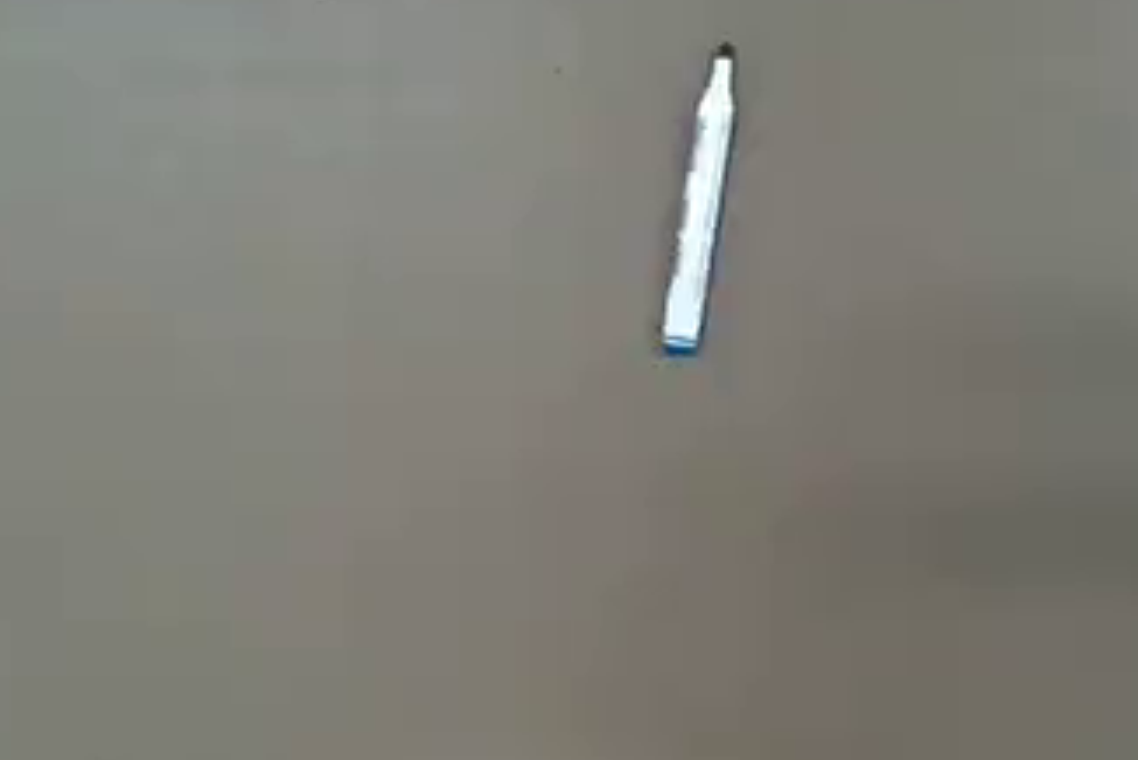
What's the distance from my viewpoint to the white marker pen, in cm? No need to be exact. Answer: 60 centimetres.
